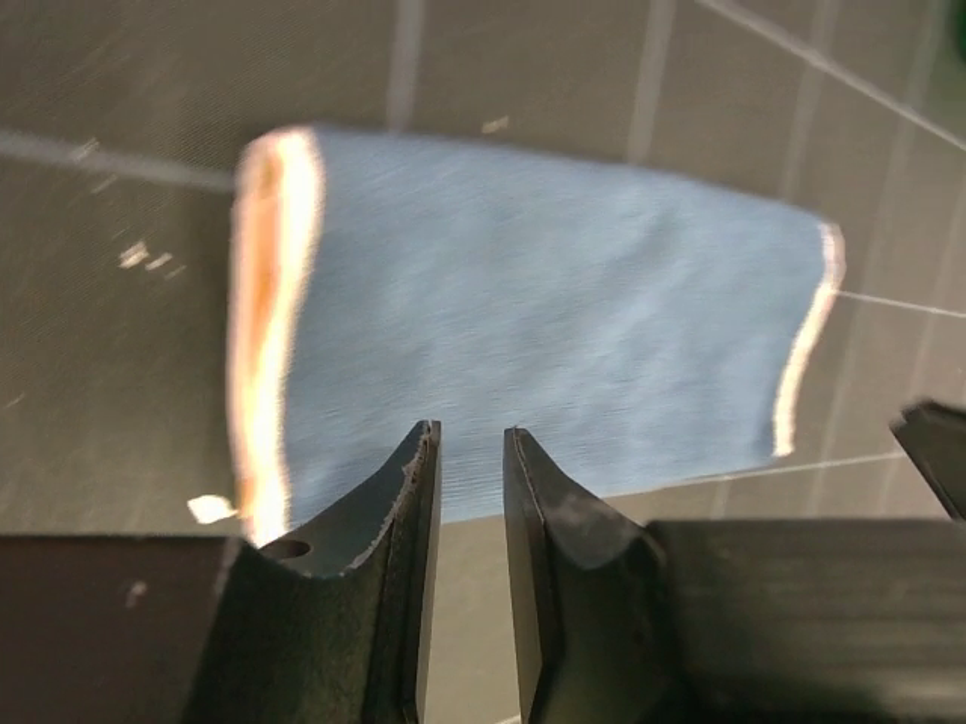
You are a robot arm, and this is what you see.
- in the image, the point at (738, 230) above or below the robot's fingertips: above
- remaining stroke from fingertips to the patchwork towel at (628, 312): 0.088 metres
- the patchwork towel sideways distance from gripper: right 0.063 metres
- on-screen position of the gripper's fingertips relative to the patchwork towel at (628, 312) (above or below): below
